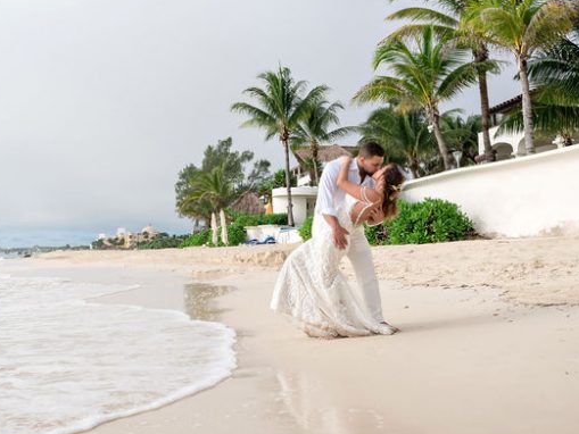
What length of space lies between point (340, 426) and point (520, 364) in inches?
63.2

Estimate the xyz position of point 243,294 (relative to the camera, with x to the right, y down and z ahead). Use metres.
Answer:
(-0.80, 1.32, 11.39)

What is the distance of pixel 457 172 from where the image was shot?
17.3m

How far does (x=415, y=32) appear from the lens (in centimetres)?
2263

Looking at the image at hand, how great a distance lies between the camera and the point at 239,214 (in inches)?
1773

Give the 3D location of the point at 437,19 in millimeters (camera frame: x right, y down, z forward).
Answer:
(4830, -6574, 22337)

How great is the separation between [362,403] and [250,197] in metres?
50.3

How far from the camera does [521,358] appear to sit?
4.69m

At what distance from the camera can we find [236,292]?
12003 millimetres

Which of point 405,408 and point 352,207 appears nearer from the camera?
point 405,408

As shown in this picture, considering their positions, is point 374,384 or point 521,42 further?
point 521,42

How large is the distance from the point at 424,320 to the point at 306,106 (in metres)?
31.2

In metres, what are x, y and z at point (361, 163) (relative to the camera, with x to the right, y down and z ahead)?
(0.59, -0.47, 5.73)

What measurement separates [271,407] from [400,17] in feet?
66.9

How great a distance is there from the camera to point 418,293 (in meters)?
9.17

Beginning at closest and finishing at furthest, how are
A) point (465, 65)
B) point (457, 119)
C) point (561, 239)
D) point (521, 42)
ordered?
1. point (561, 239)
2. point (521, 42)
3. point (465, 65)
4. point (457, 119)

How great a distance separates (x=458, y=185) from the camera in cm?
1735

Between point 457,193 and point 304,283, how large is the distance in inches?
480

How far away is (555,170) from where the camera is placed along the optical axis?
13948 mm

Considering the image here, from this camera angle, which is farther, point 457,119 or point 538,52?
point 457,119

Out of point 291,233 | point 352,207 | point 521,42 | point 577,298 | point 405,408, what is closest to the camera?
point 405,408

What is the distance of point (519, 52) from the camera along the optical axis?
18504 mm

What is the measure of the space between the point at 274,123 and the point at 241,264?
59.8ft
